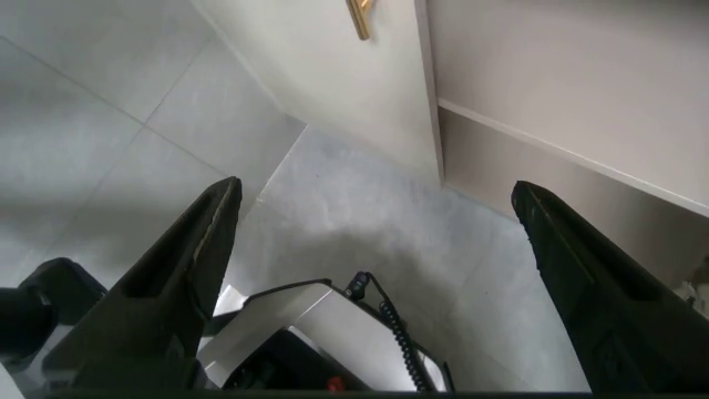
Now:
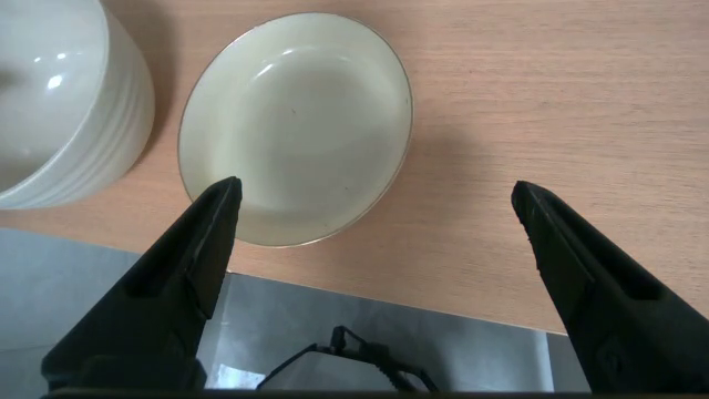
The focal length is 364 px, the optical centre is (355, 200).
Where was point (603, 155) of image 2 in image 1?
out of view
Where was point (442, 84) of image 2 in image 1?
out of view
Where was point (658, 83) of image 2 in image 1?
out of view
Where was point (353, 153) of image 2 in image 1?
out of view
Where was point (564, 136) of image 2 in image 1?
out of view
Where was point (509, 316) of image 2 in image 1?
out of view
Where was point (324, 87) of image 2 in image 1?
out of view
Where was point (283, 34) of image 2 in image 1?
out of view
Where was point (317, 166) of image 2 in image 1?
out of view
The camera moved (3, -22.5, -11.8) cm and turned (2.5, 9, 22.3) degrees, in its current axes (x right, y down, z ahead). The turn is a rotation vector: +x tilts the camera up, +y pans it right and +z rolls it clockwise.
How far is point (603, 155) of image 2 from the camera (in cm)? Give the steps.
Match in image 1: out of view, so can't triangulate
Depth by eye ≈ 20.9 cm
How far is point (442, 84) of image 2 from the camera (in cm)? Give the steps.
Match in image 1: out of view, so can't triangulate
Depth by eye ≈ 24.6 cm
